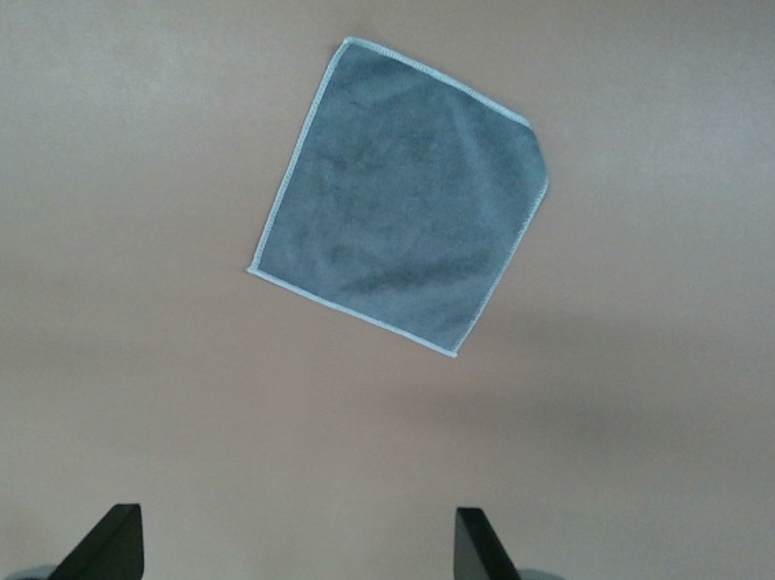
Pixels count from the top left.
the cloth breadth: 23.6 centimetres
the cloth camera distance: 51.2 centimetres
